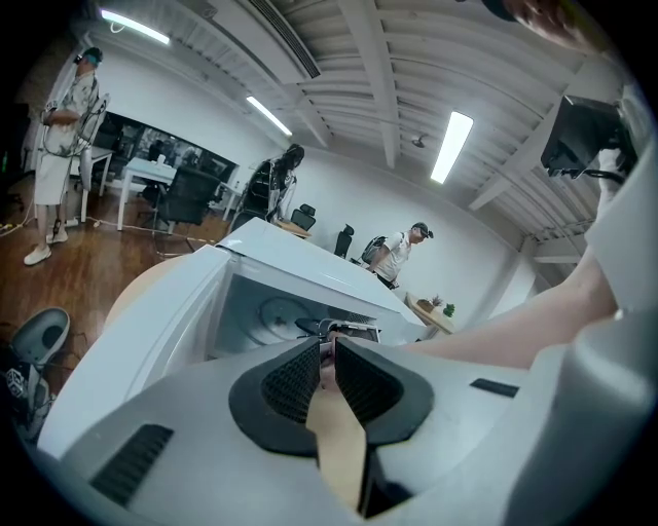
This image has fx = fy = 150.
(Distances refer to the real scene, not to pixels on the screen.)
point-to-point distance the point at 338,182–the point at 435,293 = 296 centimeters
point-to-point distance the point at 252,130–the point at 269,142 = 61 centimeters
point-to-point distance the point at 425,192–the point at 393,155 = 89 centimeters
